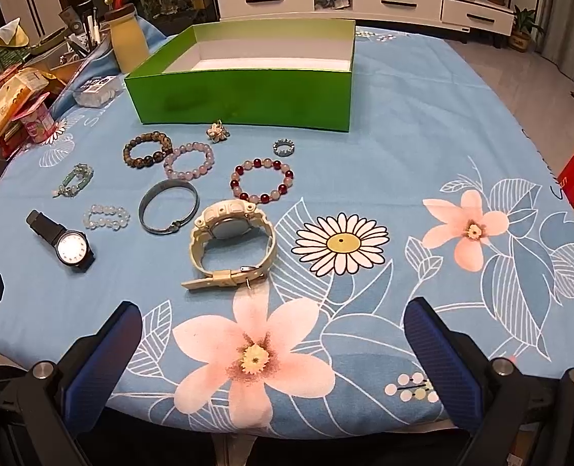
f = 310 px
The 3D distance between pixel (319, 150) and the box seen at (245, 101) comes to 9.9 centimeters.
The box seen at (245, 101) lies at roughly 31.6 centimeters from the camera.
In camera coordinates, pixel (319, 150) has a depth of 30.9 centimeters.
